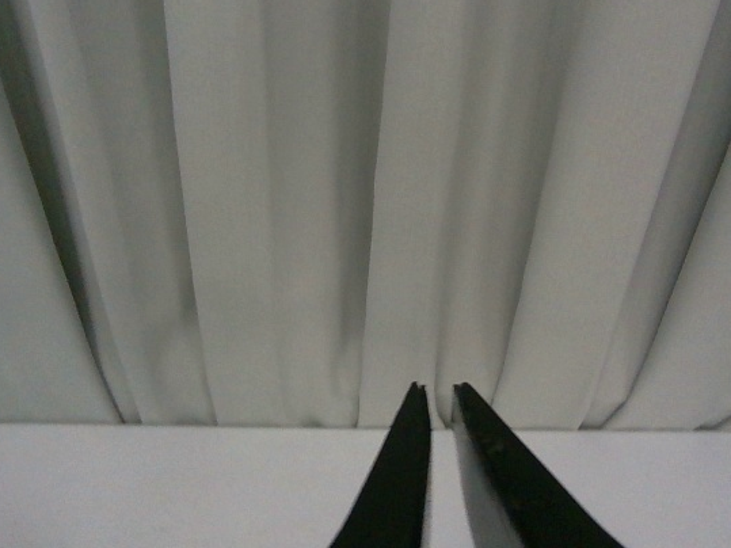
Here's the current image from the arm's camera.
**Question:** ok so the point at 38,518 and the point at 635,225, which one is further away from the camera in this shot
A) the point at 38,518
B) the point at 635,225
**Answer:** A)

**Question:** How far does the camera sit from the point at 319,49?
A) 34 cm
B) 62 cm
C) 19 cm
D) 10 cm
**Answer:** A)

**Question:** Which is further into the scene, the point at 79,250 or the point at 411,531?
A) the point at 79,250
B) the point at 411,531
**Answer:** A)

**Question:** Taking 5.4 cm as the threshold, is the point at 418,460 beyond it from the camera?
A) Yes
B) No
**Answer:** A)

